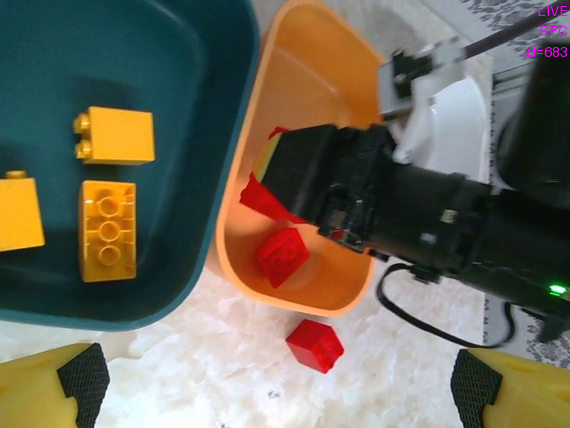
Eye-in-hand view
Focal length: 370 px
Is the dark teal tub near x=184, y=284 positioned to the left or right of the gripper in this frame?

left

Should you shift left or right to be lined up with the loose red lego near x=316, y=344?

right

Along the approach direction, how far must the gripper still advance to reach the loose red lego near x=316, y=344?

around 186 mm

